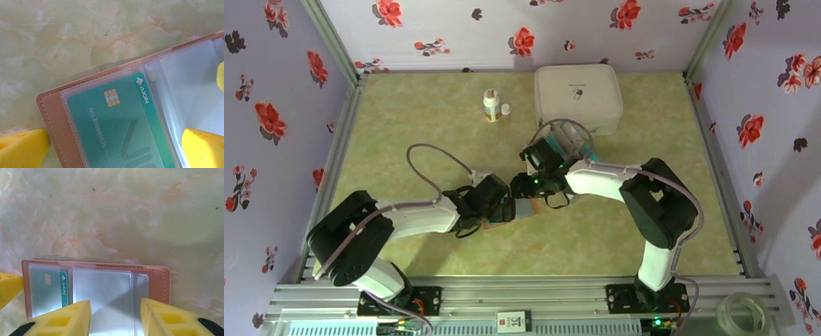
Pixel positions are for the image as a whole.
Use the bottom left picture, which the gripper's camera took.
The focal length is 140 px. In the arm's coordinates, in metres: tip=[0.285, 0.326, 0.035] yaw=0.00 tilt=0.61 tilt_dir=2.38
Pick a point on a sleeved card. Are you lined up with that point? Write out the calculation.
Sleeved card: at (63, 286)
Going straight down, the gripper lands at: (124, 297)
Offset right in the image ≈ -0.059 m
Offset up in the image ≈ 0.004 m
Image right, in the arm's axes = (cos(yaw), sin(yaw)) = (cos(0.00), sin(0.00)) = (1.000, 0.000)
Image up, in the arm's axes = (-sin(yaw), cos(yaw)) = (0.000, 1.000)
Move = offset right × image right + offset up × image up = -0.059 × (1.000, 0.000) + 0.004 × (0.000, 1.000) = (-0.059, 0.004) m
New position = tip + move = (0.285, 0.326) + (-0.059, 0.004) = (0.226, 0.330) m
Length of the move = √((-0.059)² + 0.004²) = 0.059 m
Lined up (within 0.02 m)? 0.059 ≥ 0.02, so no
